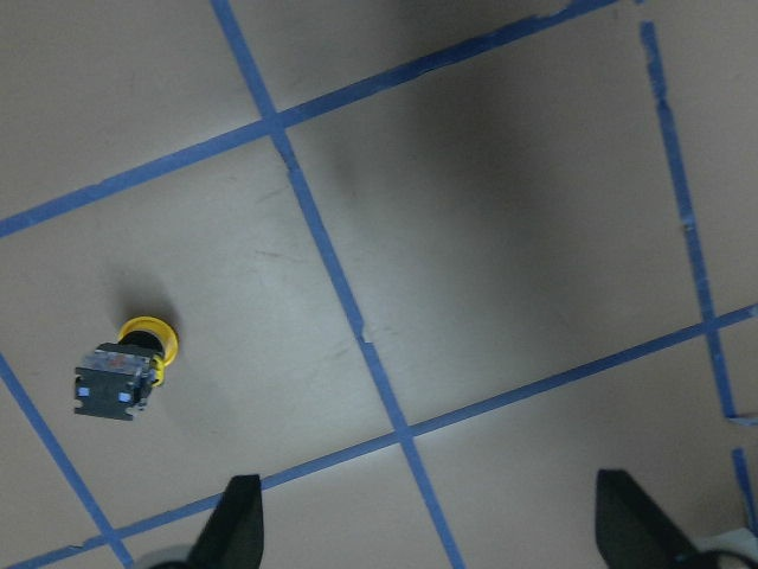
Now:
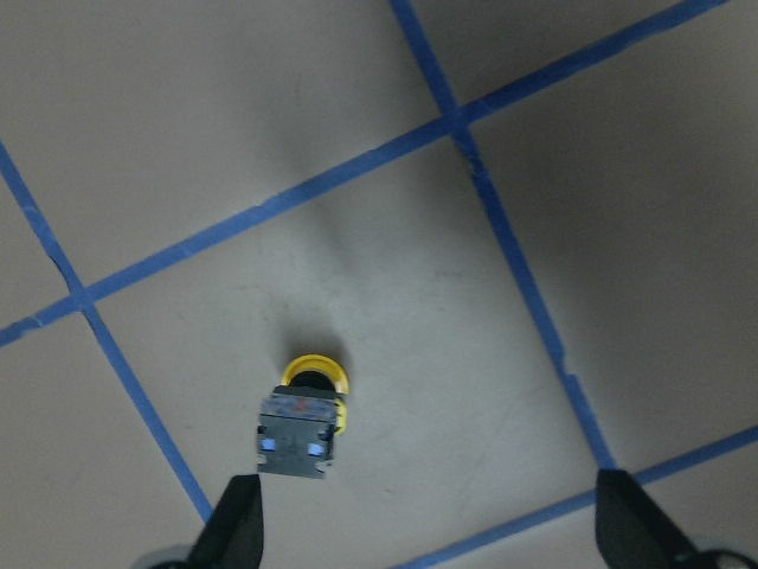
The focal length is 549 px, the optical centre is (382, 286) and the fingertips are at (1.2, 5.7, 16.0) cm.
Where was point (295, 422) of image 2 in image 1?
[107, 375]
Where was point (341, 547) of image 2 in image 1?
[173, 477]
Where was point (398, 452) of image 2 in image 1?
[223, 400]
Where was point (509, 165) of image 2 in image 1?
[320, 167]
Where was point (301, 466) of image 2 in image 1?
[112, 410]
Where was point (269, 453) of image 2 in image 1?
[84, 399]
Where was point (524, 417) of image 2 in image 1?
[329, 375]
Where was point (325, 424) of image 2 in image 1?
[134, 378]
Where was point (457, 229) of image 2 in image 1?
[275, 217]
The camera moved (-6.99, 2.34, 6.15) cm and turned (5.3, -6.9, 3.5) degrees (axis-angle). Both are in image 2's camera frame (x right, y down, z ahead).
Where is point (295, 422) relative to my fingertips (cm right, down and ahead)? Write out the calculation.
Match in image 1: (107, 375)
Lens distortion: small
With the camera's turn undone = (107, 375) rotated by (-5.3, 6.9, -3.5) degrees = (188, 436)
Shift in x = 188 − 295 = -107 px
Pixels from centre = 188 − 382 = -194 px
Depth = (focal length × move right − pixels from centre × move ahead) ÷ shift = (549 × (-6.99) − (-194) × 6.15) ÷ (-107) = (-3837.51 − (-1193.1)) ÷ (-107) = -2644.41 ÷ (-107) = 24.7 cm
Right of the camera = (x − centre x) × depth ÷ focal length = (295 − 382) × 24.7 ÷ 549 = -3.9 cm
Down from the camera = (y − centre y) × depth ÷ focal length = (422 − 286) × 24.7 ÷ 549 = 6.1 cm
From the fingertips = (right, down, depth) − fingertips = (-3.9, 6.1, 24.7) − (1.2, 5.7, 16.0) = (-5.1, 0.4, 8.7) cm
Between the fingers? no
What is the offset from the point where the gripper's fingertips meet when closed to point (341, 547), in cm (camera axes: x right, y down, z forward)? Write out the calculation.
Match in image 1: (173, 477)
Lens distortion: small
With the camera's turn undone = (173, 477) rotated by (-5.3, 6.9, -3.5) degrees = (253, 538)
Shift in x = 253 − 341 = -88 px
Pixels from centre = 253 − 382 = -129 px
Depth = (focal length × move right − pixels from centre × move ahead) ÷ shift = (549 × (-6.99) − (-129) × 6.15) ÷ (-88) = (-3837.51 − (-793.35)) ÷ (-88) = -3044.16 ÷ (-88) = 34.6 cm
Right of the camera = (x − centre x) × depth ÷ focal length = (341 − 382) × 34.6 ÷ 549 = -2.6 cm
Down from the camera = (y − centre y) × depth ÷ focal length = (547 − 286) × 34.6 ÷ 549 = 16.4 cm
From the fingertips = (right, down, depth) − fingertips = (-2.6, 16.4, 34.6) − (1.2, 5.7, 16.0) = (-3.8, 10.7, 18.6) cm
Between the fingers? no
